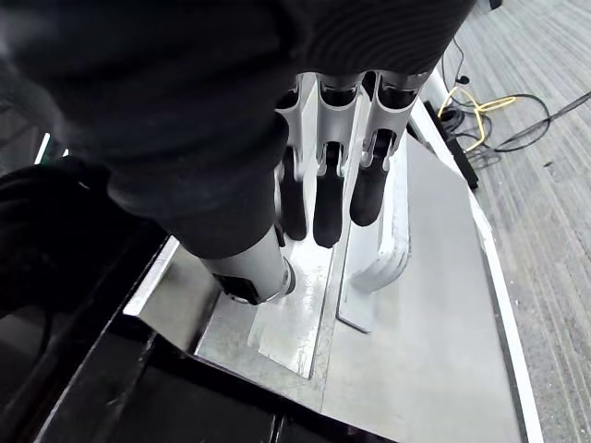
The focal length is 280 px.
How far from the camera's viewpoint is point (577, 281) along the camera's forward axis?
1.703 ft

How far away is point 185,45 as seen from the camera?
0.043 metres

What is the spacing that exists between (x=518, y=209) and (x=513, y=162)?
0.559ft

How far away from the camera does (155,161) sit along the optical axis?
53 mm

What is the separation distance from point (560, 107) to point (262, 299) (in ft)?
3.658

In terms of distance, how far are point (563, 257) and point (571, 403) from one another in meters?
0.280

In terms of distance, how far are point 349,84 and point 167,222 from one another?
8.1cm

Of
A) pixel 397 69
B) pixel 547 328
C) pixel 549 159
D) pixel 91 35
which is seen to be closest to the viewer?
pixel 91 35

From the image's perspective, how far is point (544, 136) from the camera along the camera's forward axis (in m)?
0.747

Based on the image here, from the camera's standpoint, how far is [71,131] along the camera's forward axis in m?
0.047

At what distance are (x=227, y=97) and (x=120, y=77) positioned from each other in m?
0.016

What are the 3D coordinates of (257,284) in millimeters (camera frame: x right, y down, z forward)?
(-7, 13, 68)

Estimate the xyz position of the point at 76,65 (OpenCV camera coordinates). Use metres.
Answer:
(-0.031, -0.024, 0.040)

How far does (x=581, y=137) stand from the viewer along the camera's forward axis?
0.672 meters

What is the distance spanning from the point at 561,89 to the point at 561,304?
70.0 centimetres

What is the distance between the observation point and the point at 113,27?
38 millimetres

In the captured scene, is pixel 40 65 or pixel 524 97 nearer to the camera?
pixel 40 65

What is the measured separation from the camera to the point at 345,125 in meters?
0.114

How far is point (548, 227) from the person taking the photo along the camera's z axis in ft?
1.988

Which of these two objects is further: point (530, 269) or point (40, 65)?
point (530, 269)

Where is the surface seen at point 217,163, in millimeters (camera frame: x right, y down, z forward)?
(-12, -12, 49)

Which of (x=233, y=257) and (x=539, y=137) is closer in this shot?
(x=233, y=257)

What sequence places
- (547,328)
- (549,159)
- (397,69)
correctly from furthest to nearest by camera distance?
(549,159) > (547,328) > (397,69)
